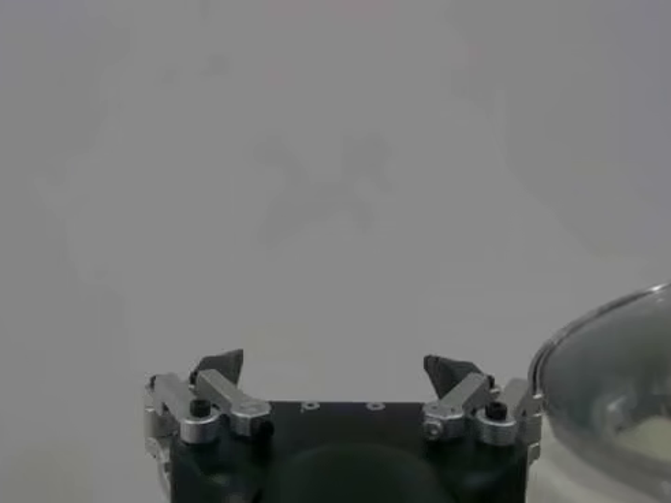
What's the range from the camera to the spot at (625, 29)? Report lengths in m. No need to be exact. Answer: 0.64
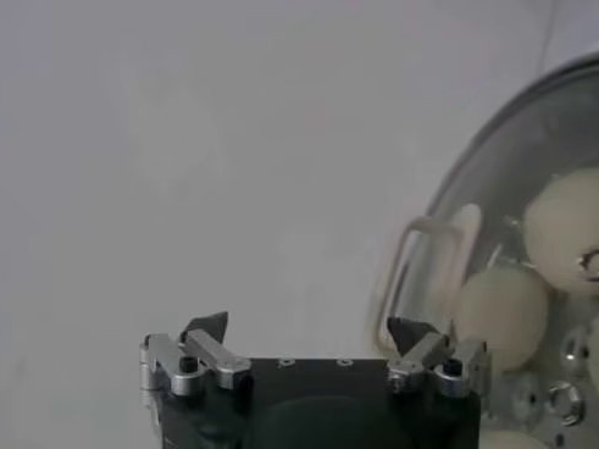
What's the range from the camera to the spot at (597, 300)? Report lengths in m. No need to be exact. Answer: 0.24
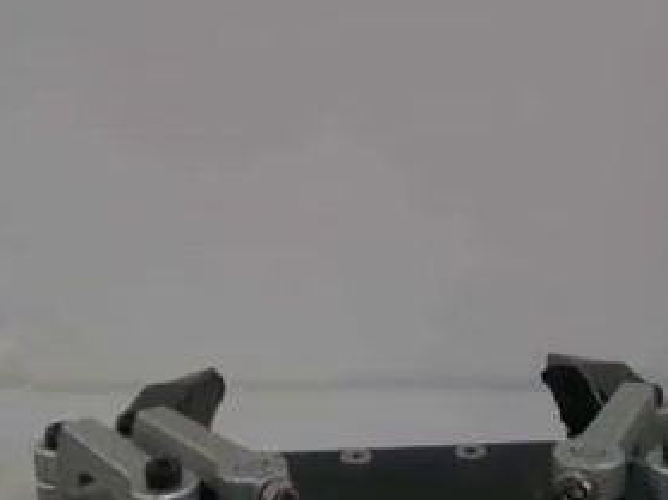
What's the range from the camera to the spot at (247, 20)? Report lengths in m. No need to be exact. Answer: 0.64
